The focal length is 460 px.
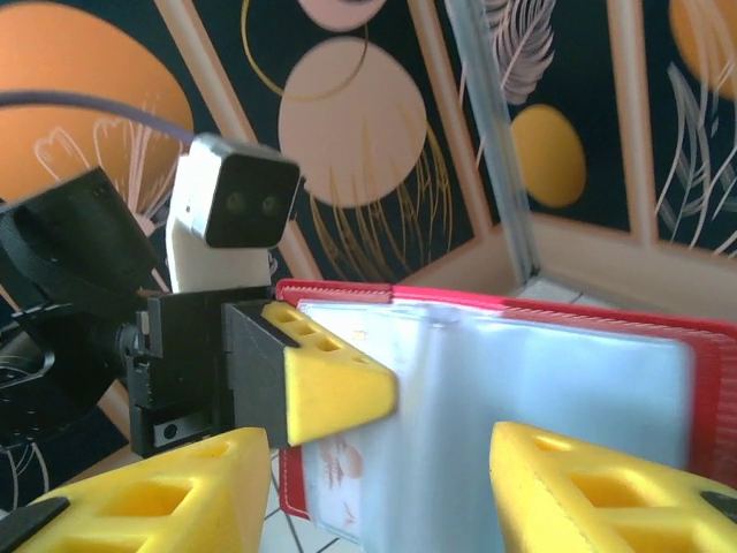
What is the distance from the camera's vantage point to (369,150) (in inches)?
29.37

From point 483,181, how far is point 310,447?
0.758 m

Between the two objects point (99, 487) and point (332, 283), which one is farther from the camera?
point (332, 283)

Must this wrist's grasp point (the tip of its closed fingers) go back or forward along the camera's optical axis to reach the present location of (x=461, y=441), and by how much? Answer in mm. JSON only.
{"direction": "forward", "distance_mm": 51}

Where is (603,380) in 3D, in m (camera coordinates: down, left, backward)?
(0.026, -0.061, -0.117)

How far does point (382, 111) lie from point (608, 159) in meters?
0.351

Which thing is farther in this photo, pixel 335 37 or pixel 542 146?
pixel 542 146

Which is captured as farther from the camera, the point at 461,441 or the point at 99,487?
the point at 461,441

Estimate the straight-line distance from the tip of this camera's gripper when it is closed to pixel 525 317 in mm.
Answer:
63

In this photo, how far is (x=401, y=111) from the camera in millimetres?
748

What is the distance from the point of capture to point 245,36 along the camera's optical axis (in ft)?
2.035

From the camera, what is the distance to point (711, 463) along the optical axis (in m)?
0.103

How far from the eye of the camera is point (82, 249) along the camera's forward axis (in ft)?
0.711

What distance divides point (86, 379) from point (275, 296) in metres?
0.134

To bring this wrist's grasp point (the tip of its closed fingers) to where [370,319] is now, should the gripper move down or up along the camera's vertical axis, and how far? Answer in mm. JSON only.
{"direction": "up", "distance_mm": 21}

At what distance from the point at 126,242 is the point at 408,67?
24.59 inches

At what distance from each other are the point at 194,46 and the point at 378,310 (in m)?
0.591

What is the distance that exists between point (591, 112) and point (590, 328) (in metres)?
0.639

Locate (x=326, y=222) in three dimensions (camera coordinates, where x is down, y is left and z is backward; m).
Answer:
(-0.096, 0.069, -0.751)

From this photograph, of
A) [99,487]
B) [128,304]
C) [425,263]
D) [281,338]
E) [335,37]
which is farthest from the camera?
[425,263]

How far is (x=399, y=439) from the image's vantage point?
157 millimetres

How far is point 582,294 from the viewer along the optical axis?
2.649 ft

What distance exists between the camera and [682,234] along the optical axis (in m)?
0.622

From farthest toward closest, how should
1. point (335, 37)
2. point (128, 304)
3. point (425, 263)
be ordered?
point (425, 263), point (335, 37), point (128, 304)

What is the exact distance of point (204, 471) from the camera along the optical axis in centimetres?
7.1

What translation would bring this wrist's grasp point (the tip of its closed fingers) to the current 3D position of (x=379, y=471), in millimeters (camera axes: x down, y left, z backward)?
(34, -2, -71)

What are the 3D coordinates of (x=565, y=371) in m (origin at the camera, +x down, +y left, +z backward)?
(0.025, -0.054, -0.124)
